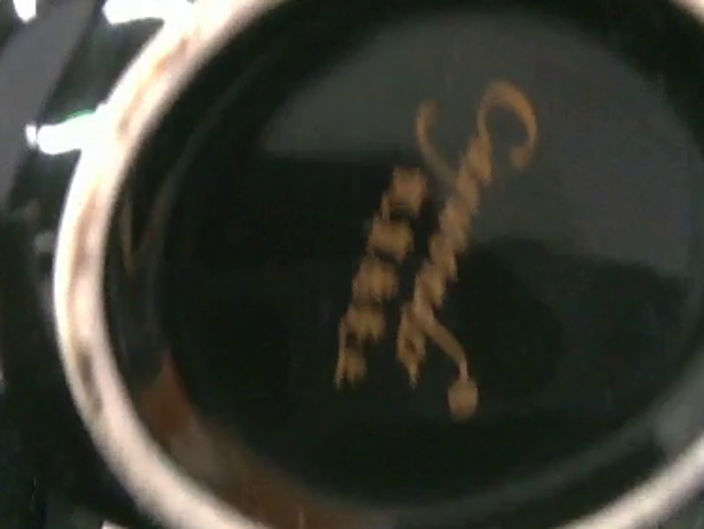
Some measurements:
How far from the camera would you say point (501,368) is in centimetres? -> 5.6
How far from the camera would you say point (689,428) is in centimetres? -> 5.5
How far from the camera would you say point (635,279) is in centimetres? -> 5.4
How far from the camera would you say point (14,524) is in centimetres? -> 9.0
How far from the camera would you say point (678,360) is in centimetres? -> 5.5
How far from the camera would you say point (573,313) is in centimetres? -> 5.6
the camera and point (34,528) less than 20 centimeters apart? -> Yep.
